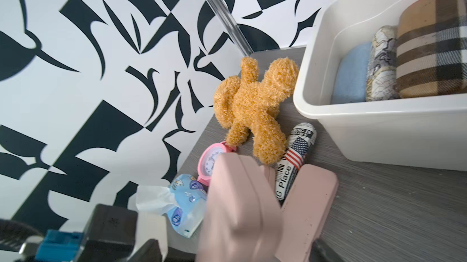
<question>Up or down in the image: which way must the newspaper-print case near (295, 156) move to reach the cream storage box near (387, 109)?</question>
<answer>up</answer>
<question>Relative to the cream storage box near (387, 109), is the newspaper-print case near (295, 156) on the left or the right in the image?</question>
<answer>left</answer>
<question>Does moving the newspaper-print case near (295, 156) to where the cream storage box near (387, 109) is mean moving it farther from the camera or closer to the camera?</question>
<answer>closer</answer>
